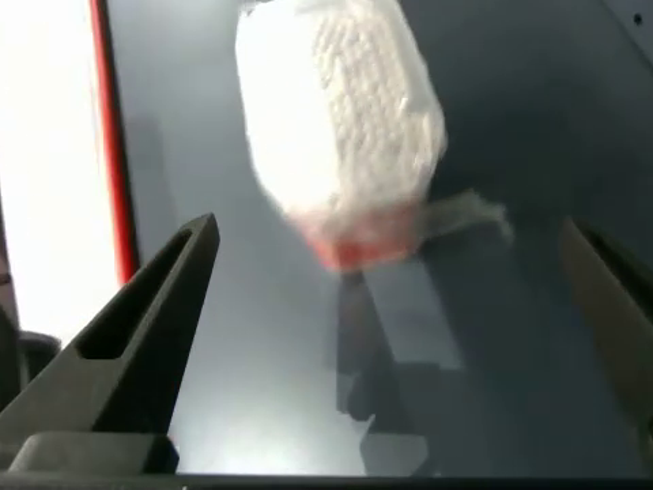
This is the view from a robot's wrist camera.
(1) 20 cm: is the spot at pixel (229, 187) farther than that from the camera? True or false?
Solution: true
